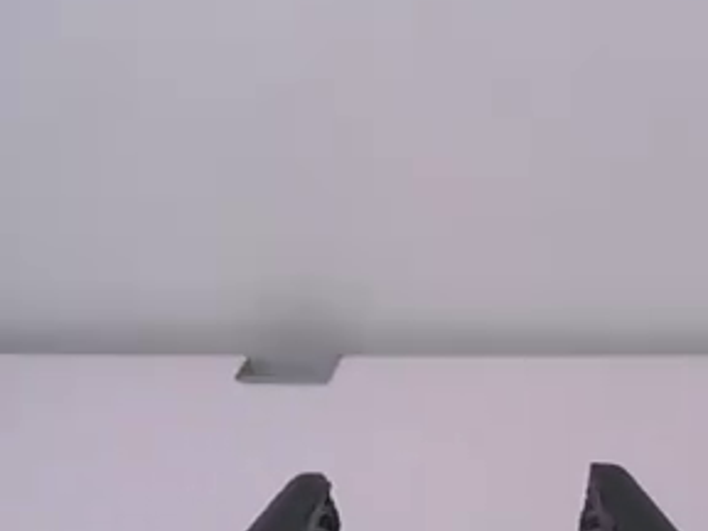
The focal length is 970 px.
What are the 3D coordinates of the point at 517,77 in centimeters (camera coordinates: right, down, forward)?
(9.8, -11.2, 56.4)

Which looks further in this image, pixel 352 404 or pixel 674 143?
pixel 352 404

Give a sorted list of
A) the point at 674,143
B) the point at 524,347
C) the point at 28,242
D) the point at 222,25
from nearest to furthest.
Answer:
1. the point at 674,143
2. the point at 222,25
3. the point at 524,347
4. the point at 28,242

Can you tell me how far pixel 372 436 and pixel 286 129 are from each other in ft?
0.651

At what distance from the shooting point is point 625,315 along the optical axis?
0.616 m

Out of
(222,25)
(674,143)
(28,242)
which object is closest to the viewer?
(674,143)

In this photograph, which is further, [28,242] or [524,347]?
[28,242]

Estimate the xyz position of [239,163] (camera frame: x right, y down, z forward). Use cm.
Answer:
(-7.3, -6.7, 63.9)

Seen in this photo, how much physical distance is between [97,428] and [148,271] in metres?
0.120

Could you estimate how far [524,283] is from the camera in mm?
624

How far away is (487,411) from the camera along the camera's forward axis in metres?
0.573

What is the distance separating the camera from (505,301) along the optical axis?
2.079 ft

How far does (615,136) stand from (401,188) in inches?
5.47

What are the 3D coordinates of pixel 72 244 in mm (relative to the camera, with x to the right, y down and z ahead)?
(-195, -16, 701)

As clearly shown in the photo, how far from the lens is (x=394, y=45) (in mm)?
575

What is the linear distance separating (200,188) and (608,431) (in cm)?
30.6

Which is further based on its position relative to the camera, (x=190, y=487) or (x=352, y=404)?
(x=352, y=404)

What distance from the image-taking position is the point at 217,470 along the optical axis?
0.569 m

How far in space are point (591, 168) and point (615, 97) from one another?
0.157 ft

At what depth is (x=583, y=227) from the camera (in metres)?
0.596

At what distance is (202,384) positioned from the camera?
649mm

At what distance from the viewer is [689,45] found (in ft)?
1.736

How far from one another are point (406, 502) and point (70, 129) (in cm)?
33.6
